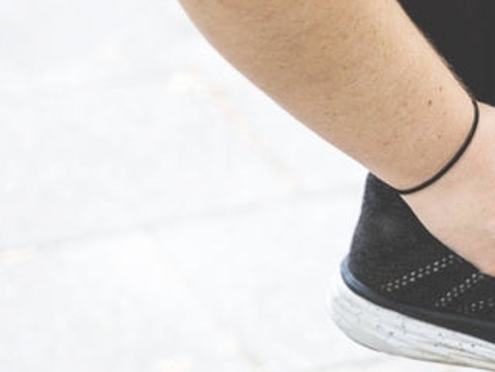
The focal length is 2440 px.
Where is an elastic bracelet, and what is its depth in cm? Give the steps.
Location: (454, 157)
Edge pixels: (408, 194), (478, 102)
Apparent span = √((478 - 408)² + (194 - 102)²) = 116 px
Real span ≈ 5.6 cm
Distance = focal length × real span / apparent span = 2440 × 5.6 / 116 = 117.8 cm
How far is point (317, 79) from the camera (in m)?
1.104
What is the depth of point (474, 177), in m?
1.176
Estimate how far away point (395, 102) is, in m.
1.132
